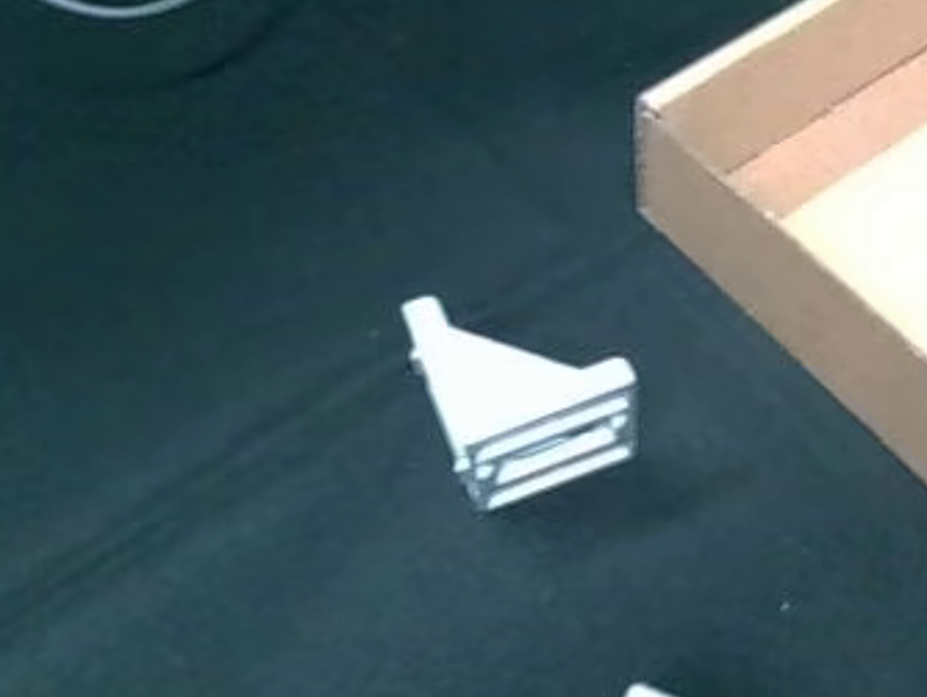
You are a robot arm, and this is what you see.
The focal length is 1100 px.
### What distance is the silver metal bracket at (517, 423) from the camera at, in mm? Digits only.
229

